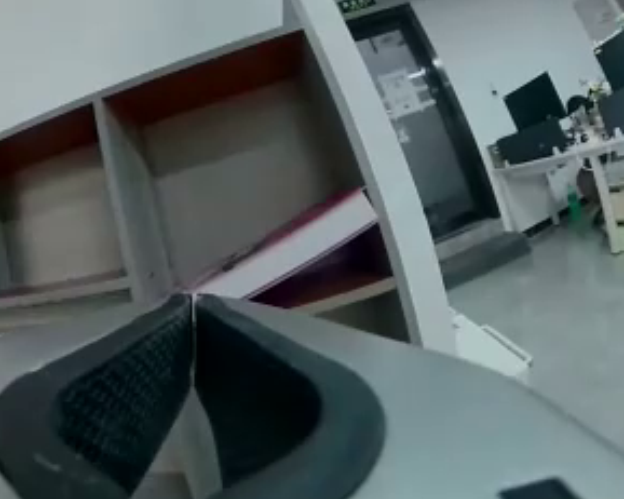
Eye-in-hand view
- pixel <154, 22> depth value: 0.388 m
- direct distance pixel <273, 217>–the book at <301, 236>: 0.160 m
- estimated depth of pixel <376, 221>: 0.311 m
